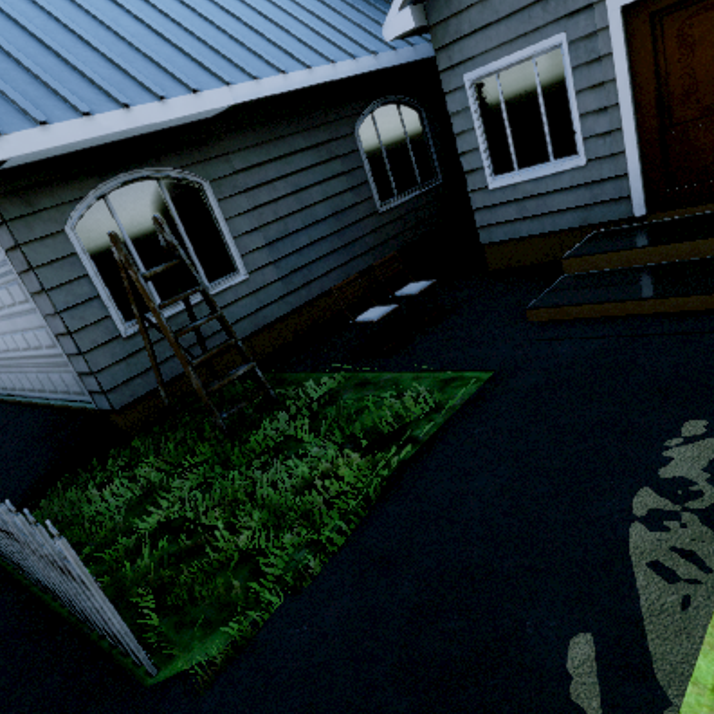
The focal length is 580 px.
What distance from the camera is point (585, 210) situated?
7402 millimetres

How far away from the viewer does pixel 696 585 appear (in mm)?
2484

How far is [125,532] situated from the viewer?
16.1ft

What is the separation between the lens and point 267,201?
28.2ft

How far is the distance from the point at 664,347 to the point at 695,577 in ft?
8.41

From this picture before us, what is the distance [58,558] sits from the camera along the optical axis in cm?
330

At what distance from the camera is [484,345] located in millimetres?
6071

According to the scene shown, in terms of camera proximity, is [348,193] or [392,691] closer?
[392,691]

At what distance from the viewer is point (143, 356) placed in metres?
7.21

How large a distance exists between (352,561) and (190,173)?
232 inches

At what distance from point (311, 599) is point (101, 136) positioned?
217 inches

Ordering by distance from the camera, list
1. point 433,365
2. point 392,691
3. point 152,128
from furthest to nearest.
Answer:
point 152,128
point 433,365
point 392,691

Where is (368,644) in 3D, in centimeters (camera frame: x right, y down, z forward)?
(6, 153, 288)

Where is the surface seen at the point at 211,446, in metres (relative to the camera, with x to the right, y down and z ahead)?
(-1.55, 0.99, 6.15)

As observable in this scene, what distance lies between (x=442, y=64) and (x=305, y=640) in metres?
7.23

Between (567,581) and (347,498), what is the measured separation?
1859 millimetres

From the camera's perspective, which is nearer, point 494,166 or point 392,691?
point 392,691

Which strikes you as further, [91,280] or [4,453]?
[4,453]

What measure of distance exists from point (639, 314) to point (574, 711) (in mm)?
4151

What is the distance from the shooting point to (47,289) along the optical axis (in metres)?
6.51

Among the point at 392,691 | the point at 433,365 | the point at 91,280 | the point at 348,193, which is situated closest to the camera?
the point at 392,691

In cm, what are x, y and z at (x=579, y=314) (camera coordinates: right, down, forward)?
(226, -39, 586)

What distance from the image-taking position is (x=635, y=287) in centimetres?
570
